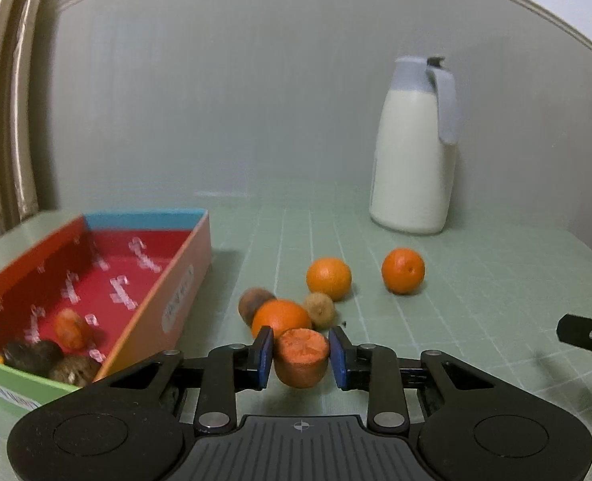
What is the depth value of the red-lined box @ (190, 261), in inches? 9.3 inches.
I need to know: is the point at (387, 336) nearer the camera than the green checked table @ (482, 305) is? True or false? True.
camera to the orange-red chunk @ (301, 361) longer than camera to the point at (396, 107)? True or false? False.
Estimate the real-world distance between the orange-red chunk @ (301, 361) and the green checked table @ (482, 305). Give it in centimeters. 22.4 centimeters.
